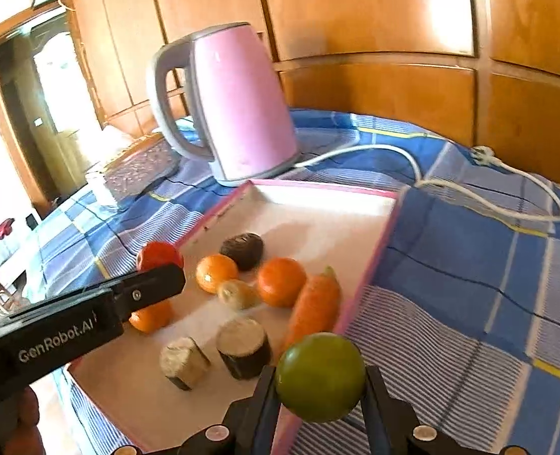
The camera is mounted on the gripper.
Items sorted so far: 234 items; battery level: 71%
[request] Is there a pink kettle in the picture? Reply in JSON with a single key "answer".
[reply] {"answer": "yes"}
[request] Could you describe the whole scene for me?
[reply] A black gripper holds a round green item near a pink-edged box containing orange, brown and pale produce-like items. The box sits on a blue checked cloth, with a pink kettle and a white cord behind it. Wooden panels line the background, and there is a bright opening on the left.
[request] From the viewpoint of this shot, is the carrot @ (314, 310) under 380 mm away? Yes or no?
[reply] yes
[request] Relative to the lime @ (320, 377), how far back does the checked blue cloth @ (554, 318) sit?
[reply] about 78 mm
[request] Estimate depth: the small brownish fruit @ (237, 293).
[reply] about 235 mm
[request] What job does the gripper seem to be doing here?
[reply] It seems to be moving a round green item into or out of a box of produce.
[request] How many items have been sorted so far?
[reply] So far, 234 items have been sorted.
